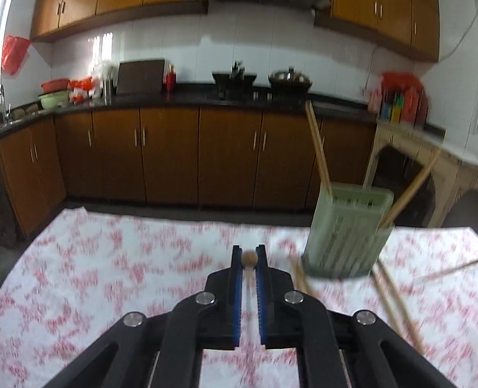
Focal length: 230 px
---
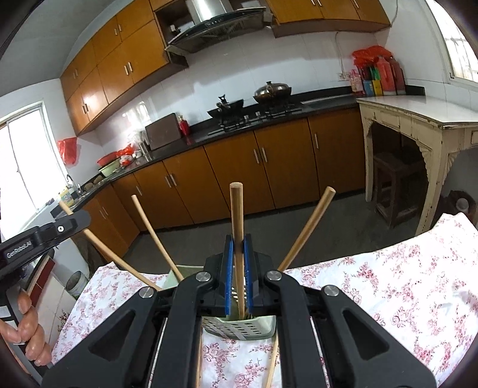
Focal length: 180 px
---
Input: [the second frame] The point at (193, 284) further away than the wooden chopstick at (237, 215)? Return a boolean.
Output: False
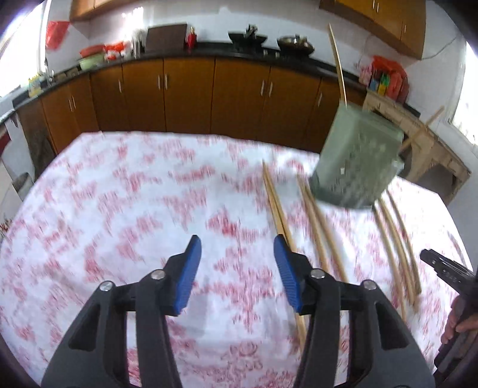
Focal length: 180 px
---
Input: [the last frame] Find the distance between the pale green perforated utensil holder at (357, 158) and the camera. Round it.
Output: Approx. 0.2 meters
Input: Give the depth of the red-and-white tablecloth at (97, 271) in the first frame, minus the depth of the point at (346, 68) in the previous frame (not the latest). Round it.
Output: -0.9 meters
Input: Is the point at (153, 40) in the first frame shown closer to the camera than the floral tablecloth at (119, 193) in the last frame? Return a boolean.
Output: False
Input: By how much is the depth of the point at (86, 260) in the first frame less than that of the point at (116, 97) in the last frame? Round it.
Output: 0.8 meters
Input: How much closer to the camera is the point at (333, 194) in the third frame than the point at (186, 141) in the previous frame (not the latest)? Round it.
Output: 1.2 meters
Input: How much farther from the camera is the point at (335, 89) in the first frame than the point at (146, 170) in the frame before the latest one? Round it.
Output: 0.3 meters
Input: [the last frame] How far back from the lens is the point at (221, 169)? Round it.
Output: Approx. 0.3 meters
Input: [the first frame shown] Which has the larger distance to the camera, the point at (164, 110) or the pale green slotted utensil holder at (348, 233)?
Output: The point at (164, 110)
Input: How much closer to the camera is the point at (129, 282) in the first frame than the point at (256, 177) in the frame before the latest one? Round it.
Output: 1.0 meters
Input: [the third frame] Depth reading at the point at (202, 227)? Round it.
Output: Approx. 0.2 meters
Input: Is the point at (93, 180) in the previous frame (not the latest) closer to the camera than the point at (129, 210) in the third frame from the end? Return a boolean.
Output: False
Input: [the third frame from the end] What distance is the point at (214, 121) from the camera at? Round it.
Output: Approx. 1.3 meters
